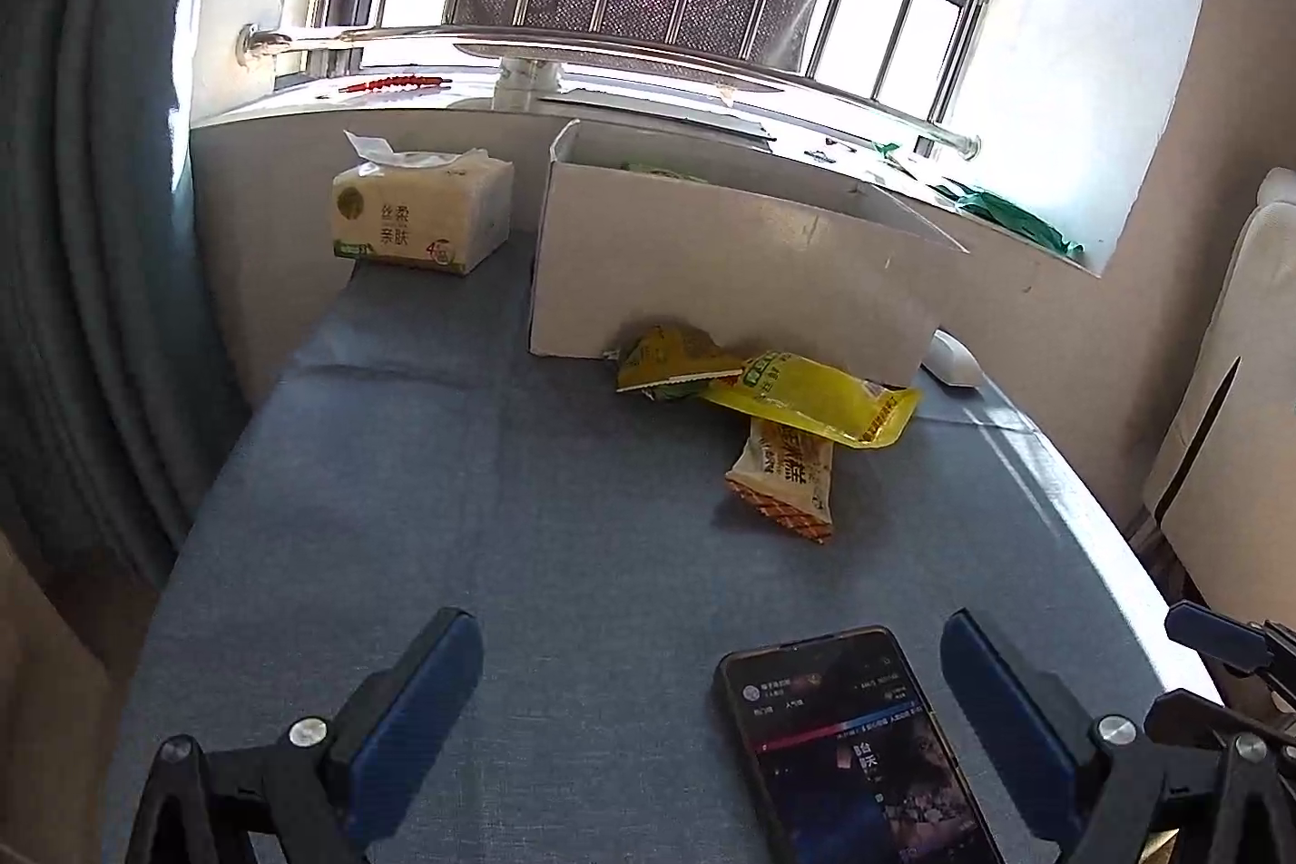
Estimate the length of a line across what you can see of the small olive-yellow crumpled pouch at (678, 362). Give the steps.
Real span ~ 6.8 cm
Edge pixels: (620, 358), (742, 368)
Span in pixels = sqrt((742 - 620)**2 + (368 - 358)**2) = 122 px
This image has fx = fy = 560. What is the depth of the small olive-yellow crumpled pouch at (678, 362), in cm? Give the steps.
Depth = focal length * real span / span in pixels = 560 * 6.8 / 122 = 31.2 cm
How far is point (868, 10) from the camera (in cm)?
73.5
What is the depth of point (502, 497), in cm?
23.3
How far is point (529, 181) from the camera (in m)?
0.461
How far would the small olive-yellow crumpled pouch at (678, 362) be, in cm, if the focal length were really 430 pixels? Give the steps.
Depth = focal length * real span / span in pixels = 430 * 6.8 / 122 = 24.0 cm
